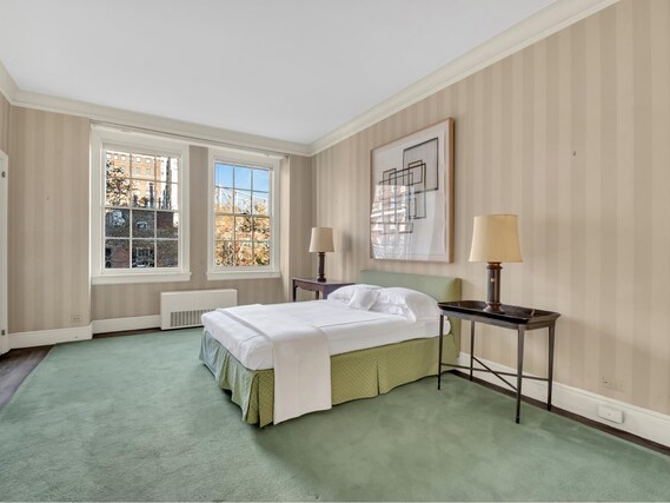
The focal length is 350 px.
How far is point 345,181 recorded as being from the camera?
5.09 m

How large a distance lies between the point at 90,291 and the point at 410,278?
4.01 m

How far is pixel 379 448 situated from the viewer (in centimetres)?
203

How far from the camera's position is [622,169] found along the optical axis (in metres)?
2.29

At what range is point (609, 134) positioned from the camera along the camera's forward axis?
2.36m

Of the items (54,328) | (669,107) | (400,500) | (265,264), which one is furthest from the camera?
(265,264)

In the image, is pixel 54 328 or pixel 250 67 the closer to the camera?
pixel 250 67

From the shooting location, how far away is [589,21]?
245 cm

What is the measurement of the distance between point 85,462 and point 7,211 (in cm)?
348

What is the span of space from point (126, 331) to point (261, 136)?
3.44 metres

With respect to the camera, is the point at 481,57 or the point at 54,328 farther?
the point at 54,328

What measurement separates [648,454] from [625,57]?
2414 millimetres

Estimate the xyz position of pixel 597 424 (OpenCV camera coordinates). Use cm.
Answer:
(174, 115, 235)

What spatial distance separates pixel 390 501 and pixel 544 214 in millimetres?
2257

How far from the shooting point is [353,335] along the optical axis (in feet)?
9.00

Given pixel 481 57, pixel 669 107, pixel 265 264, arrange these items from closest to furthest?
1. pixel 669 107
2. pixel 481 57
3. pixel 265 264

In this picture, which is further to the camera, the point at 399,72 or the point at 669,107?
the point at 399,72

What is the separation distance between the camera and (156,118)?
15.5ft

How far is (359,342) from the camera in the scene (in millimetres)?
2764

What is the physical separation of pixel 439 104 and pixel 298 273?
11.1 feet

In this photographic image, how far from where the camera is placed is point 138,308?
16.0 feet

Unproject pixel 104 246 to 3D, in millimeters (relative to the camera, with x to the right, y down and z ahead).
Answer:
(-3121, -65, 4739)

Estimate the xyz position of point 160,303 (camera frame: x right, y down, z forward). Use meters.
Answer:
(-2.45, 0.73, 4.93)
